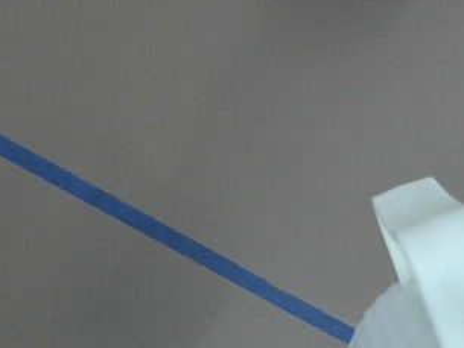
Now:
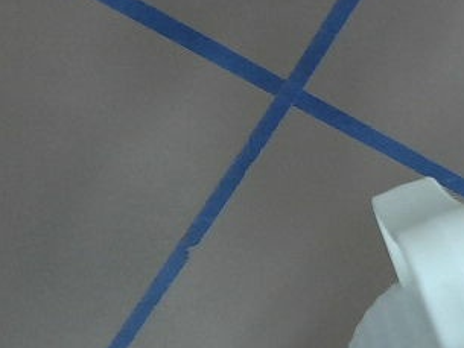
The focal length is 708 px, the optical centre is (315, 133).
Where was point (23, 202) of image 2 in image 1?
out of view
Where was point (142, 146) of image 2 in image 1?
out of view
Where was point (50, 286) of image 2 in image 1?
out of view
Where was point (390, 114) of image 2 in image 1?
out of view
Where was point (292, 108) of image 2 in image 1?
out of view
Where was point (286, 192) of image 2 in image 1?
out of view
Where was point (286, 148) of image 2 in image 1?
out of view
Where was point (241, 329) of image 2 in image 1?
out of view
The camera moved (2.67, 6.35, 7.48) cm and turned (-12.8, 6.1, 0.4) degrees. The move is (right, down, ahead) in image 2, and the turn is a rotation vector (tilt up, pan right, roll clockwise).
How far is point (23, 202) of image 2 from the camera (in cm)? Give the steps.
In image 1: out of view, so can't triangulate
Estimated depth ≈ 34.8 cm
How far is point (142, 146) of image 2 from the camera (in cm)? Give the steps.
In image 1: out of view, so can't triangulate
Estimated depth ≈ 34.9 cm
